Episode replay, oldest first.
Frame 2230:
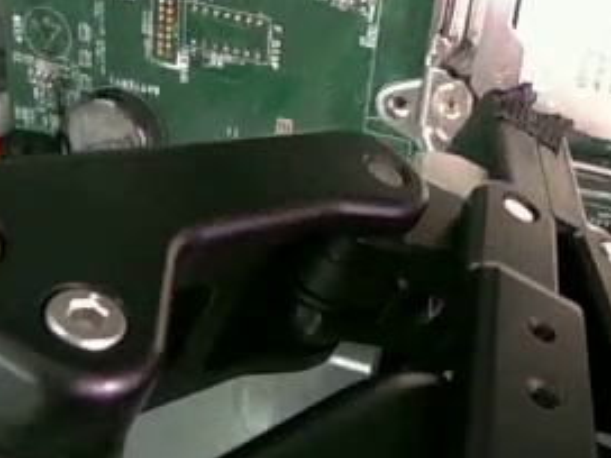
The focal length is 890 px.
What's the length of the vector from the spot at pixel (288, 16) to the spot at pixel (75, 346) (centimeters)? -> 13.2
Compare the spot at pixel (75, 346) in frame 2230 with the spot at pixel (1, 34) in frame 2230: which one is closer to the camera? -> spot at pixel (75, 346) in frame 2230
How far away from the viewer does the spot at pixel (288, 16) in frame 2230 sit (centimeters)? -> 19.1
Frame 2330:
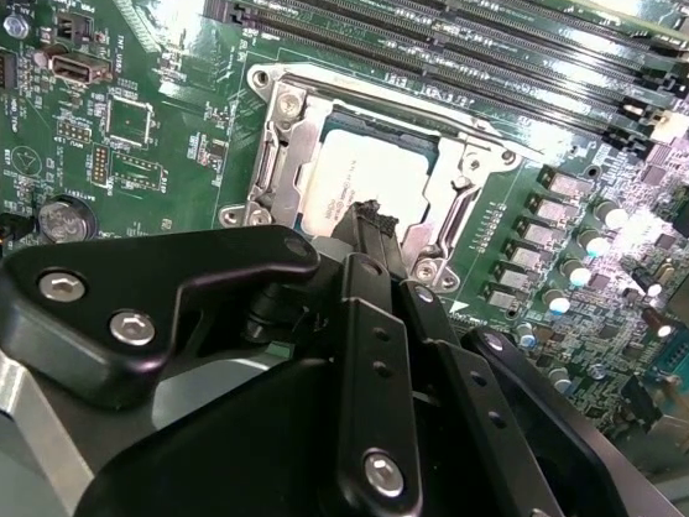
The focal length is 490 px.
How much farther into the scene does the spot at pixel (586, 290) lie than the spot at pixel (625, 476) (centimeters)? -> 11.6
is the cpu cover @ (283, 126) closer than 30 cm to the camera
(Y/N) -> Y
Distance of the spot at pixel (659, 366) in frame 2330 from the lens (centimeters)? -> 22.1
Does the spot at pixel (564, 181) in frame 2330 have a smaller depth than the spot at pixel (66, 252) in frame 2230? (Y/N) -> N
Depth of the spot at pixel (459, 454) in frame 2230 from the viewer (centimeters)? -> 7.3
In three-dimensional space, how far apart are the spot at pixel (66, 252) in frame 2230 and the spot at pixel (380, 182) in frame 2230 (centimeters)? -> 4.3
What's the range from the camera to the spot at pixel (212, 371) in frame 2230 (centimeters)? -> 10.4
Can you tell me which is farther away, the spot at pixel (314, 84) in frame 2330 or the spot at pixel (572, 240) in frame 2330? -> spot at pixel (572, 240) in frame 2330
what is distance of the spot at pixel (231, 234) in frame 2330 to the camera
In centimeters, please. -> 10.8
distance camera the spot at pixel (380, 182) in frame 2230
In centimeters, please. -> 11.1
